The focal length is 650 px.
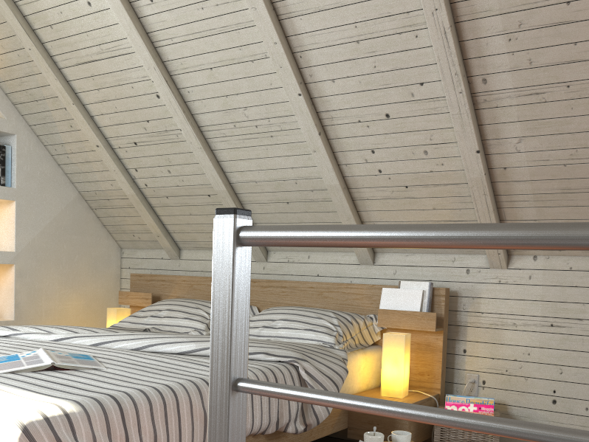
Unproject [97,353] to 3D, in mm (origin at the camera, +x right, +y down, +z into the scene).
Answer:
(-629, 420, 2040)

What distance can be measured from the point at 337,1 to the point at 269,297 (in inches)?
56.4

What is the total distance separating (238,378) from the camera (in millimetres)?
724

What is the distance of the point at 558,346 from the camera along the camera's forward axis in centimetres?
247

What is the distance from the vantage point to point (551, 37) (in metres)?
1.98

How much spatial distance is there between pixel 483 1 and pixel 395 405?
1.68 m

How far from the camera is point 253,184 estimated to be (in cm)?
299

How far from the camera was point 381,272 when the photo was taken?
2.92 meters

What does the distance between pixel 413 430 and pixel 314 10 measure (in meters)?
1.54

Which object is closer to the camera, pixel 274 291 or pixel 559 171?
pixel 559 171

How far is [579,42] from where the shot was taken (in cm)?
196

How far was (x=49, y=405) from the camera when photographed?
1360mm

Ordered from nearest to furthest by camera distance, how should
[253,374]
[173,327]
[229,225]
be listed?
[229,225]
[253,374]
[173,327]

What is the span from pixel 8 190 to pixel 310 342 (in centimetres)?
178

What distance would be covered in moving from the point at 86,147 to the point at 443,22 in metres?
1.99

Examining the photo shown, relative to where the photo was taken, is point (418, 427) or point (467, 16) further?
point (418, 427)

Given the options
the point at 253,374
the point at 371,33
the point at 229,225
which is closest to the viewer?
the point at 229,225

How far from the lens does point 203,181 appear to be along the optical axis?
10.3 ft

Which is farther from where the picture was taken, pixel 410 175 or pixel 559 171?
pixel 410 175

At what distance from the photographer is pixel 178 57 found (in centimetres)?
266

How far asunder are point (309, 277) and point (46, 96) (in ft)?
4.97

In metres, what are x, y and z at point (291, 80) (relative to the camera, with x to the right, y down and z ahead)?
(-0.01, -0.50, 2.45)

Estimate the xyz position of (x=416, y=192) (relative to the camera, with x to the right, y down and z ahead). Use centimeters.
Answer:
(48, -11, 260)
